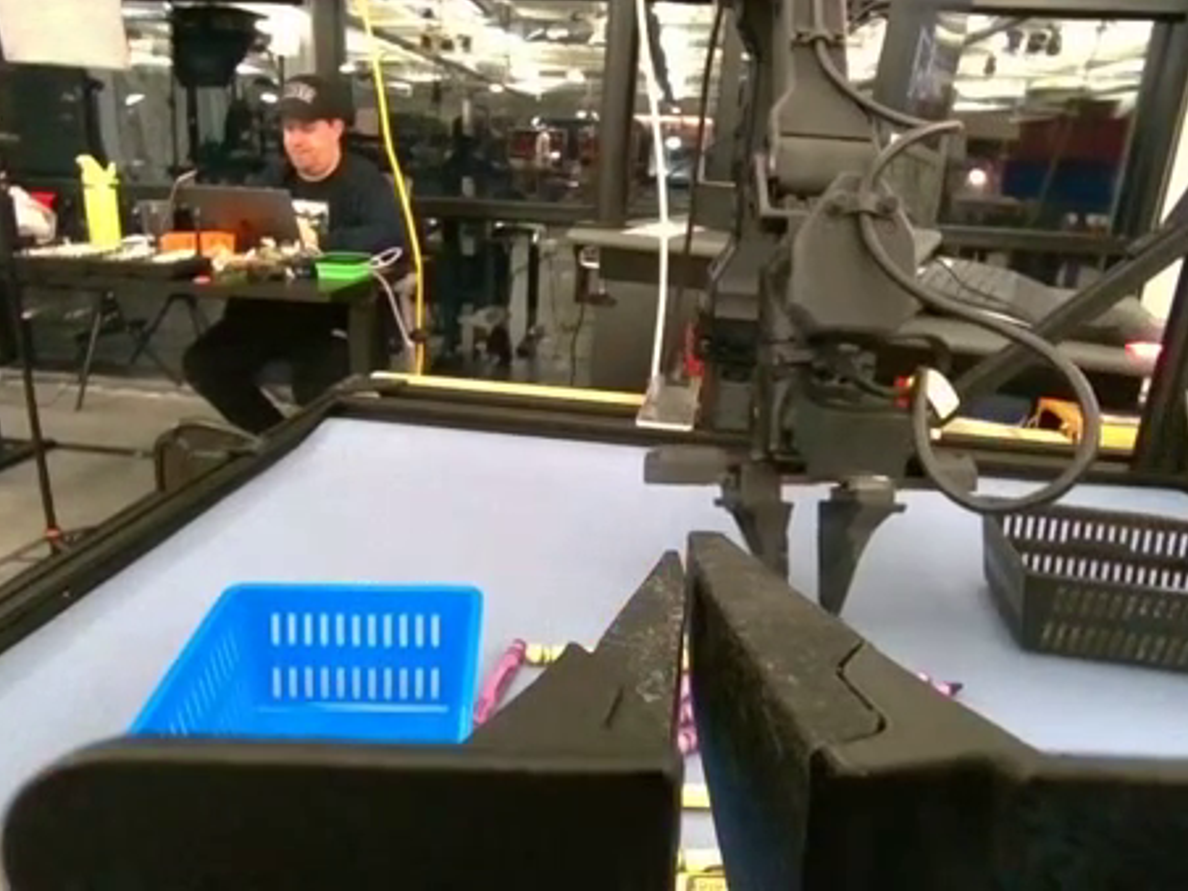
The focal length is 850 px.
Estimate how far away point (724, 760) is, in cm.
8.4
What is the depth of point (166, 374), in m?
3.329
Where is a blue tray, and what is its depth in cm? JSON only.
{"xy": [319, 663], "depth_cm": 38.1}
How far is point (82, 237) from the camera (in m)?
2.077
